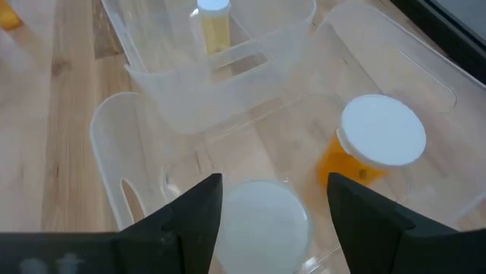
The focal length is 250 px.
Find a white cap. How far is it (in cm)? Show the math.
Location: (382, 137)
Endpoints: (341, 114), (423, 150)
Size in the image = √((423 - 341)² + (150 - 114)²) = 90 px
Actual size ≈ 4.6 cm
Depth = focal length · actual size / size in the image = 250 · 4.6 / 90 = 12.8 cm
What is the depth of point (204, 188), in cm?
8.9
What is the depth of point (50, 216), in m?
0.184
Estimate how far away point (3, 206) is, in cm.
18.7
